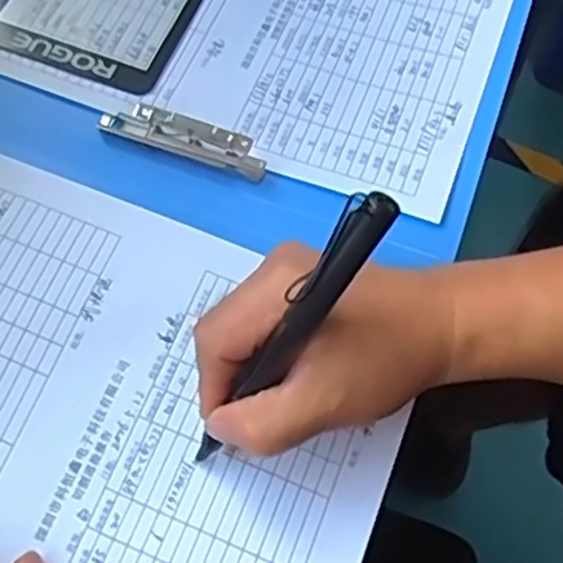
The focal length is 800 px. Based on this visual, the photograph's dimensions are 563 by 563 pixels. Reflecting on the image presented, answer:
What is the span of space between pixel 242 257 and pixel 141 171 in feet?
0.251

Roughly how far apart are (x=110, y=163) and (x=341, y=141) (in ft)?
0.422

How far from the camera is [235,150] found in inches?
16.99

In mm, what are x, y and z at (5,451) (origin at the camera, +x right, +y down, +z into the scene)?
(-130, 80, 372)

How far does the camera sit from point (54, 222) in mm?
410

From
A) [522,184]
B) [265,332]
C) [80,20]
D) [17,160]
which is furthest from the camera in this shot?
[522,184]

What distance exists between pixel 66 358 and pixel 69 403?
0.022 m

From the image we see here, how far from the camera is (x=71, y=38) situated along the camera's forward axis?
1.515 ft

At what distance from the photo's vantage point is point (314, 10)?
481 millimetres

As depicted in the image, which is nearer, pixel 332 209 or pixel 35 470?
pixel 35 470

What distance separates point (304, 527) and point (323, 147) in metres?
0.200

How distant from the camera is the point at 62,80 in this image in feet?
1.473

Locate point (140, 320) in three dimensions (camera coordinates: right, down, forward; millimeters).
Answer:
(-71, 20, 396)

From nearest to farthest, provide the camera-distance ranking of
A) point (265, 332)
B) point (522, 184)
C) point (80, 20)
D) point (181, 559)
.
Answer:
point (265, 332)
point (181, 559)
point (80, 20)
point (522, 184)

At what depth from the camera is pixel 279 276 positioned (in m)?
0.321

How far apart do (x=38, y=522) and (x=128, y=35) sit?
0.906 feet

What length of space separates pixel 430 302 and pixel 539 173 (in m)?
0.879

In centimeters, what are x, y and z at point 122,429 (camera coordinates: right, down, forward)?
(-7.6, 7.0, 37.9)

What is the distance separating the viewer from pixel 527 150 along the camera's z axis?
1154 millimetres

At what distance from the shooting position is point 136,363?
38.9cm

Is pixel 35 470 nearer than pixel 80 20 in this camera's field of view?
Yes

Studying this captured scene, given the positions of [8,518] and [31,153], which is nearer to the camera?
[8,518]

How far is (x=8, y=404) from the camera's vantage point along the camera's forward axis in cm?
37.8
